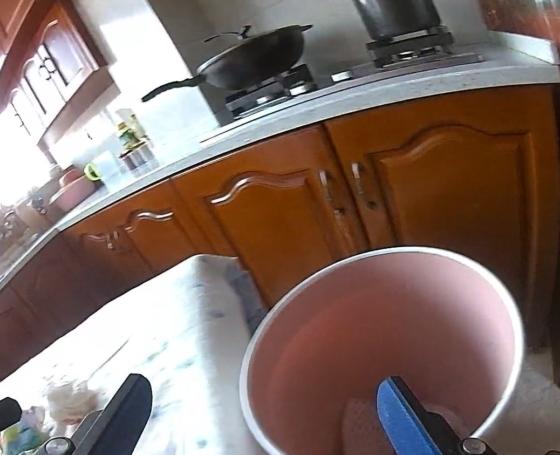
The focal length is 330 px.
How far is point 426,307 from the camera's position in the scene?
28.0cm

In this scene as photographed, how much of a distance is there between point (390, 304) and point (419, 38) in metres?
0.671

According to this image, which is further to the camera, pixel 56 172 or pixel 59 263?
pixel 56 172

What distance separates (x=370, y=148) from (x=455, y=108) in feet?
0.611

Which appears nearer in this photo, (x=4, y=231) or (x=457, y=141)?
(x=457, y=141)

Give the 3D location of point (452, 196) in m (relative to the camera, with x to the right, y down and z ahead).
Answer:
(0.340, -0.074, 0.598)

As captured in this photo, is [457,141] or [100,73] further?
[100,73]

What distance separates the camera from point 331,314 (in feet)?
0.997

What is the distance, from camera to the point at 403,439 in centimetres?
8.1

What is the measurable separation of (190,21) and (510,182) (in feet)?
3.622

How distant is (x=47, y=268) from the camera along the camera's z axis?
1.275 meters

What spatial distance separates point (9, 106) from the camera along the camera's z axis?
4.496 ft

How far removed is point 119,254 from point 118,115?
79.2cm

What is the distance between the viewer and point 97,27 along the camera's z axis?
0.982m

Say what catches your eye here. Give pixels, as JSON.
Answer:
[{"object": "white foam net", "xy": [358, 425]}]

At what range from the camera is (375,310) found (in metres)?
0.304

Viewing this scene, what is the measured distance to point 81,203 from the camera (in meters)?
1.583

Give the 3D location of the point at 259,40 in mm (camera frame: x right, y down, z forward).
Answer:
(-45, -493, 768)
